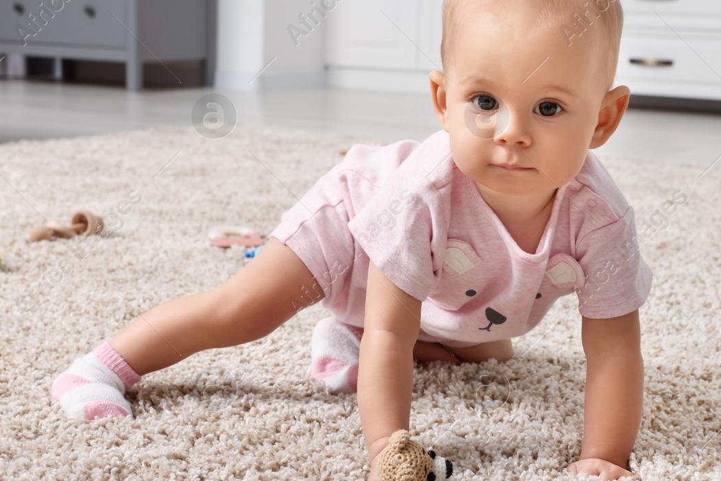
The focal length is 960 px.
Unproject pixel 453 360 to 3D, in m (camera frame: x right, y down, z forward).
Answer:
(0.08, 0.11, 0.87)

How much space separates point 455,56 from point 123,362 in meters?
0.36

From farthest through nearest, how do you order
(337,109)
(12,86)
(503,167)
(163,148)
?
(12,86) → (337,109) → (163,148) → (503,167)

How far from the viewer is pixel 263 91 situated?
142 inches

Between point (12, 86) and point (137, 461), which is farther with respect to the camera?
point (12, 86)

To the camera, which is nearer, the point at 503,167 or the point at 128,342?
the point at 503,167

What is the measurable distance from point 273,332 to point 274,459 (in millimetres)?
275

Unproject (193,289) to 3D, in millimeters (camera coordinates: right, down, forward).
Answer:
(-187, 55, 1078)

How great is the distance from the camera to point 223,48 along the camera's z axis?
150 inches

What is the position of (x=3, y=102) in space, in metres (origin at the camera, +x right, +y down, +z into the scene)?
(-1.13, -0.44, 3.04)

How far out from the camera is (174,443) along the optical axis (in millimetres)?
668

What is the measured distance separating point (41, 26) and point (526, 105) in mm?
3377

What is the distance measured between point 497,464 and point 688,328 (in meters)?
0.42

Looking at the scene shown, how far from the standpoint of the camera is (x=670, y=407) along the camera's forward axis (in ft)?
2.54

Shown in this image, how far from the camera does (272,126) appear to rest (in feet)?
8.19

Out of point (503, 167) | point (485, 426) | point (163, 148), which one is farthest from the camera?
point (163, 148)

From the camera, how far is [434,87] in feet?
2.23

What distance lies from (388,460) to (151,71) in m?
3.58

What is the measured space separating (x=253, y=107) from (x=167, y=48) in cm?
77

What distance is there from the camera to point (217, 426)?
703mm

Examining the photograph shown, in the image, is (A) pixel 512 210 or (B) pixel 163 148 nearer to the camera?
(A) pixel 512 210

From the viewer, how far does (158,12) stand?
3.53 metres

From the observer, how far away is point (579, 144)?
0.61 metres
